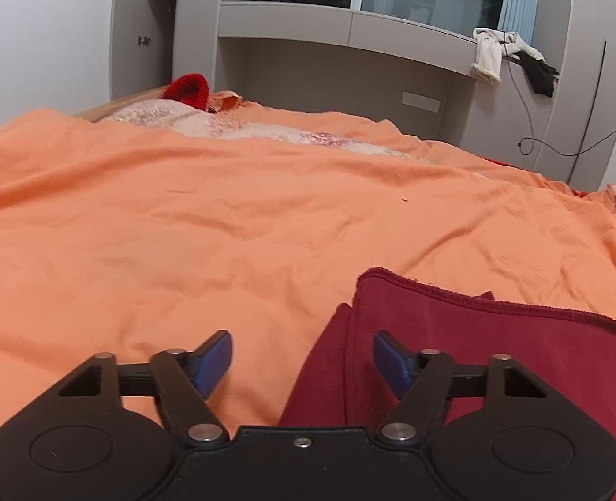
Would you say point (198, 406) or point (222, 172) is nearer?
point (198, 406)

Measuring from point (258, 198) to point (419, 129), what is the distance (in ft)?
6.499

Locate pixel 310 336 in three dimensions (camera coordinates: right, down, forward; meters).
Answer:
(0.002, 0.059, 0.221)

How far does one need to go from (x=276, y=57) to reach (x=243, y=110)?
1.157 m

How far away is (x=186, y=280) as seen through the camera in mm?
242

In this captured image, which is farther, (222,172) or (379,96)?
(379,96)

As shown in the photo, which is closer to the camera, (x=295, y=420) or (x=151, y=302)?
(x=295, y=420)

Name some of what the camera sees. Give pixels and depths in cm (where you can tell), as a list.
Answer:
- pale patterned cloth (175, 118): 73.3 cm
- dark red garment (496, 350)
- orange sheet (211, 226): 31.6 cm

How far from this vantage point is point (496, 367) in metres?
0.085

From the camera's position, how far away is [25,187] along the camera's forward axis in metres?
0.276

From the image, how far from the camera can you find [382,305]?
0.189m

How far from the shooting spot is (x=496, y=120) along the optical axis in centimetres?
140.4

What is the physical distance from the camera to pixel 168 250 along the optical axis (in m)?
0.269

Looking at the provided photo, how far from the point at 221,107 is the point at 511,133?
1424 millimetres

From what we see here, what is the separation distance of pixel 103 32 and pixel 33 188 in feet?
5.266

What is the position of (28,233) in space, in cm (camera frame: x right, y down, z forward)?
(-27.7, -1.8, 23.8)

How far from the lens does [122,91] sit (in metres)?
1.532

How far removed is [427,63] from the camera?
135.6cm
